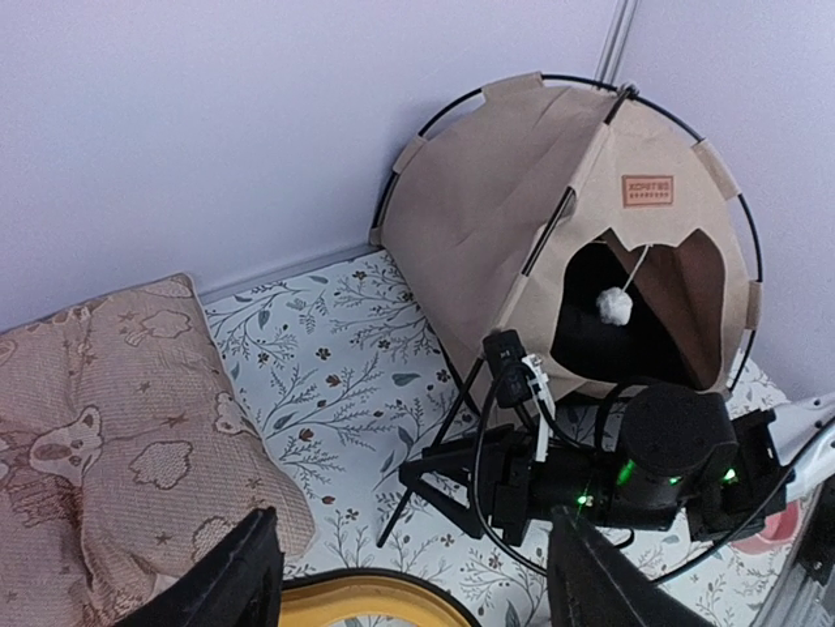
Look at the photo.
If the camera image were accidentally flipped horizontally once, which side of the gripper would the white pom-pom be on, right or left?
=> Left.
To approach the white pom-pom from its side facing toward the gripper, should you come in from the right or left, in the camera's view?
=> Left.
